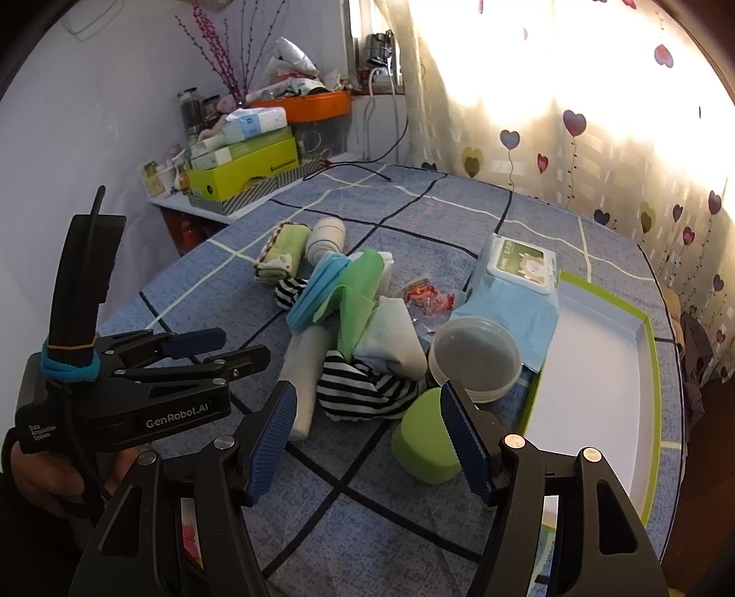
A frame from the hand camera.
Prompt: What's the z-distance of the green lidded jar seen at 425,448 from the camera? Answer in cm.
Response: 15

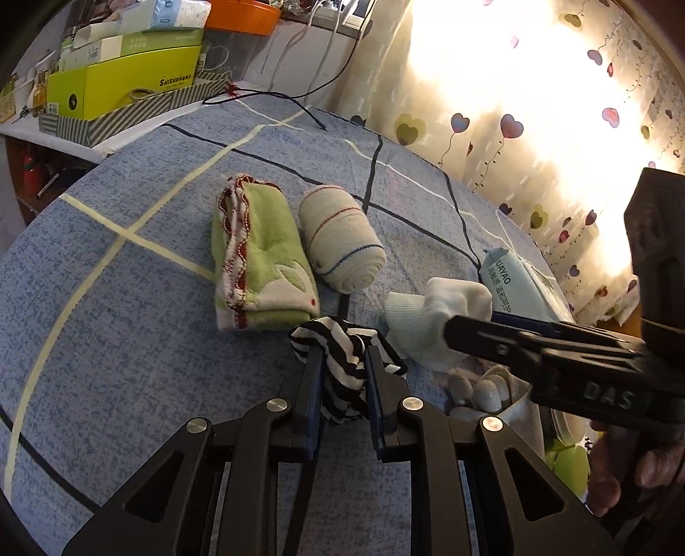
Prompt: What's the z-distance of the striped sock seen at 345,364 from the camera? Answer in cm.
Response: 11

